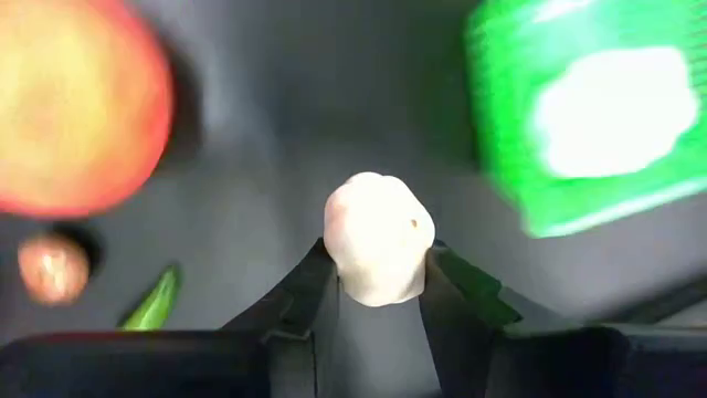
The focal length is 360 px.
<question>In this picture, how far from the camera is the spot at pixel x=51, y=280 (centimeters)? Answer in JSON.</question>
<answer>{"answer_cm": 15.5}</answer>
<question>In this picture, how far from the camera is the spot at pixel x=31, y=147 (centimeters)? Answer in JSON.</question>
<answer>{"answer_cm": 10.3}</answer>
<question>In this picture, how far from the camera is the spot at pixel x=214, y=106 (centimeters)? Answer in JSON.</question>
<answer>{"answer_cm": 17.1}</answer>
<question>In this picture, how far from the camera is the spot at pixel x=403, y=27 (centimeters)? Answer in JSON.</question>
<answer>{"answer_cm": 17.9}</answer>
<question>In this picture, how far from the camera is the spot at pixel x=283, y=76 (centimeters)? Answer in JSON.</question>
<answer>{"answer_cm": 17.4}</answer>
